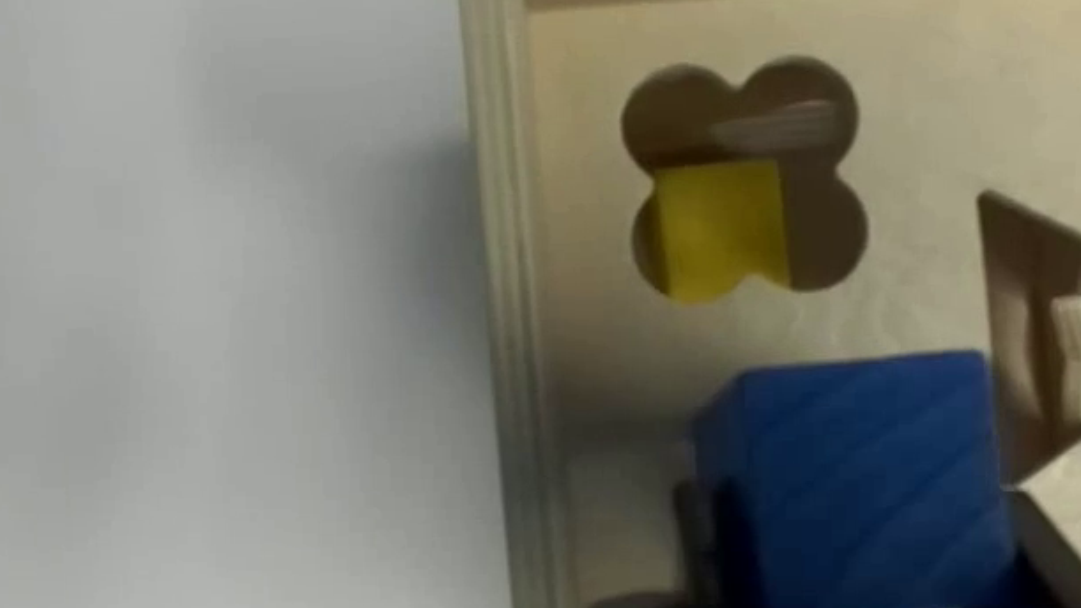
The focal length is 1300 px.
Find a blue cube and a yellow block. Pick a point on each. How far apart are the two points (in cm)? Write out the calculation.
Blue cube: pixel (878, 481), depth ≈ 15.2 cm
Yellow block: pixel (720, 228), depth ≈ 21.0 cm
Gap in the image plane ≈ 4.1 cm
Depth gap = 21.0 − 15.2 = 5.8 cm
Straight-line distance = √(gap in the image plane² + depth gap²) = √(4.1² + 5.8²) = 7.1 cm
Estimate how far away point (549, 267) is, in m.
0.205
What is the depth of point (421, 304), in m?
0.339
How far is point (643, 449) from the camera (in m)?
0.205
